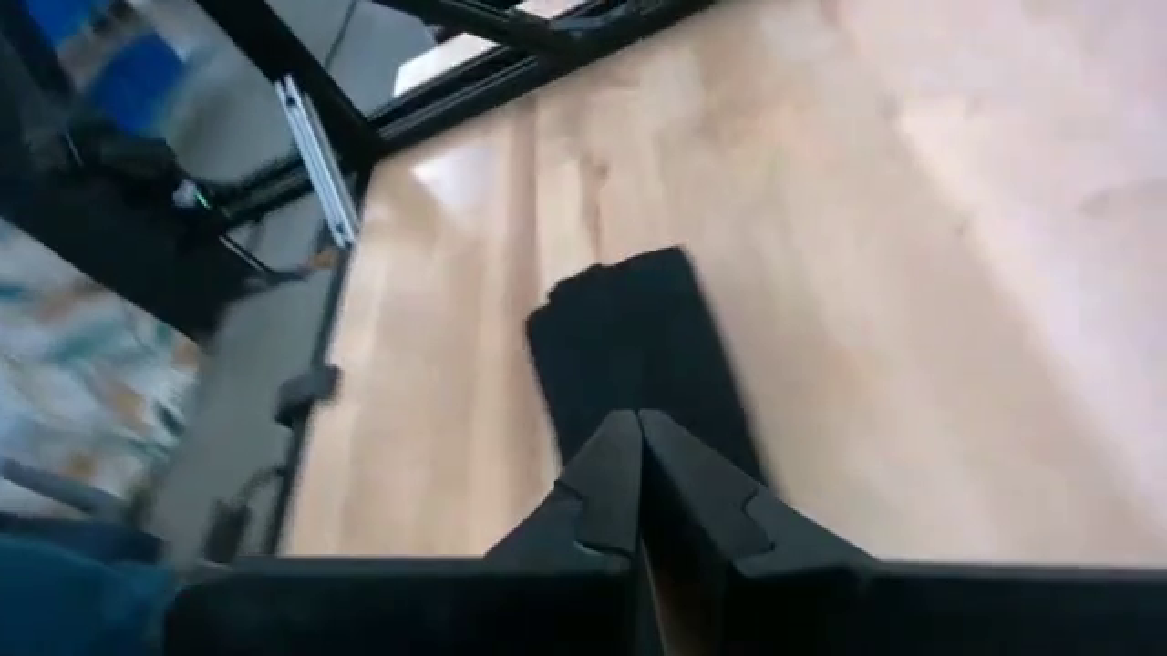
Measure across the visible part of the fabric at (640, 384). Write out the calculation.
Actual size ≈ 8.6 cm
Edge pixels: (549, 413), (725, 359)
Size in the image = sqrt((725 - 549)^2 + (413 - 359)^2) = 184 px
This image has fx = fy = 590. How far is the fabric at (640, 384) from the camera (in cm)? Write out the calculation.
Distance from the camera = focal length * actual size / size in the image = 590 * 8.6 / 184 = 27.6 cm
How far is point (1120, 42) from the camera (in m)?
0.30
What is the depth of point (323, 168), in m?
0.52
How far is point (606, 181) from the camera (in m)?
0.41
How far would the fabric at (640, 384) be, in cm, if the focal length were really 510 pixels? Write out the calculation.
Distance from the camera = focal length * actual size / size in the image = 510 * 8.6 / 184 = 23.8 cm
